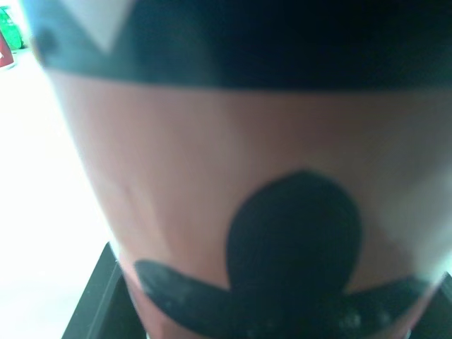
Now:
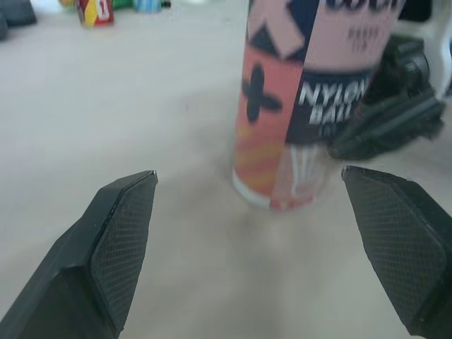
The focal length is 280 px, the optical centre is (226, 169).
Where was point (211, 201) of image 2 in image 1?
out of view
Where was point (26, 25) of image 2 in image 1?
out of view
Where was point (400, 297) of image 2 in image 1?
on the gripper
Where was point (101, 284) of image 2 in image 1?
on the gripper
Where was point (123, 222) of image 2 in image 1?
on the gripper
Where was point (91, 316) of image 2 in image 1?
on the gripper
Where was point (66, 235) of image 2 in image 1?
on the gripper
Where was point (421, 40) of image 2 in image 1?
out of view
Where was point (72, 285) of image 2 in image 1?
on the gripper
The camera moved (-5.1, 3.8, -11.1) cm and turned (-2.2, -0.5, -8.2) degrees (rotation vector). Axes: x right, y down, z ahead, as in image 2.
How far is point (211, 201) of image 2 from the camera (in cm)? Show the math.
Same point in image 1: out of view, so can't triangulate
Depth by eye ≈ 19.5 cm
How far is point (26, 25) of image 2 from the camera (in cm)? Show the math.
Same point in image 1: out of view, so can't triangulate
Depth by eye ≈ 47.7 cm
